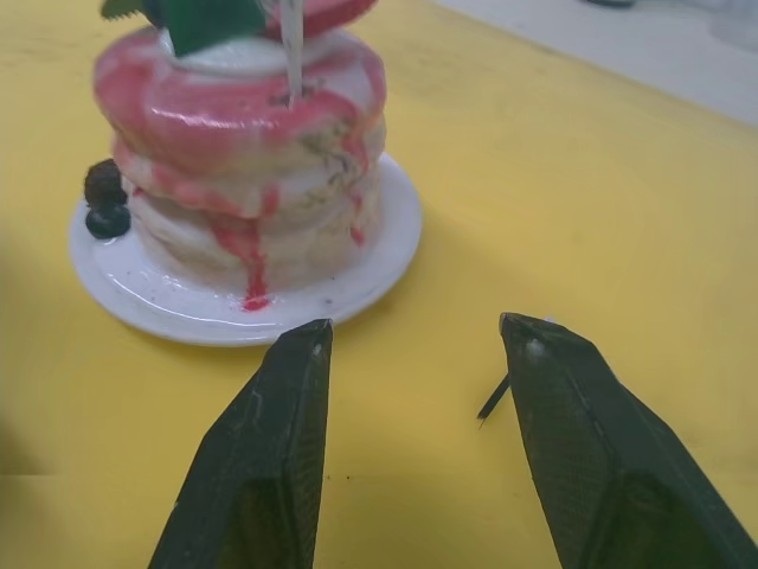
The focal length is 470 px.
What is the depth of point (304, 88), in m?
0.114
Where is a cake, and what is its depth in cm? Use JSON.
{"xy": [251, 184], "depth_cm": 11.4}
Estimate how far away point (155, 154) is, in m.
0.112
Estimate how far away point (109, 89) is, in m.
0.112
